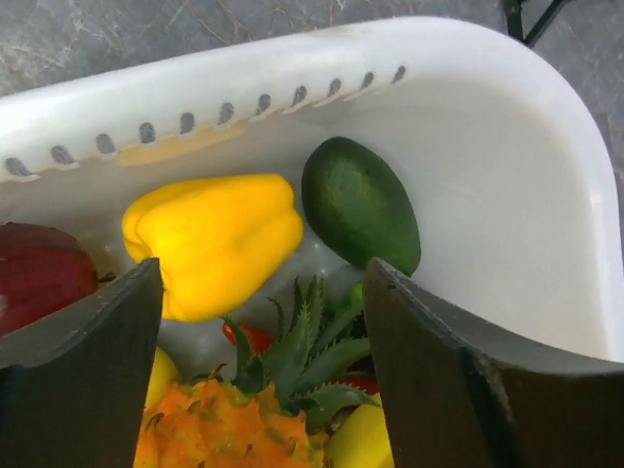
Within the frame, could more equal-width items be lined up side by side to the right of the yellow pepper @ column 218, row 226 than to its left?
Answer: yes
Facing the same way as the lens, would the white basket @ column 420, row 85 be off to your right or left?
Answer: right
